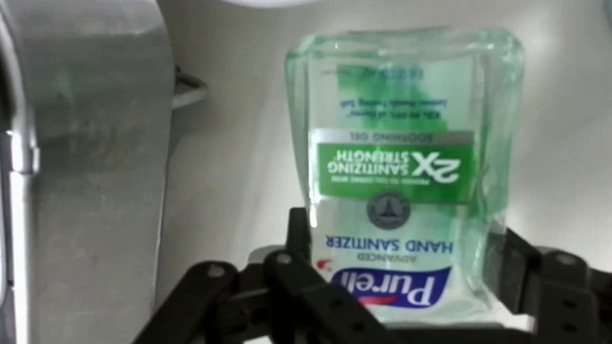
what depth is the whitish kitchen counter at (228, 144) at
Around 222 mm.
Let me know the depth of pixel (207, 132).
That's 223 mm.
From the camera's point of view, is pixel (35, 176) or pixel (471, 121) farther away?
Pixel (471, 121).
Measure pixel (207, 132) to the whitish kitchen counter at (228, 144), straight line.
About 13 mm.
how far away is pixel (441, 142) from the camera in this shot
133 mm, roughly.
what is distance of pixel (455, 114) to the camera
Close to 131 mm.
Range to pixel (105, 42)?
The depth is 122 mm.
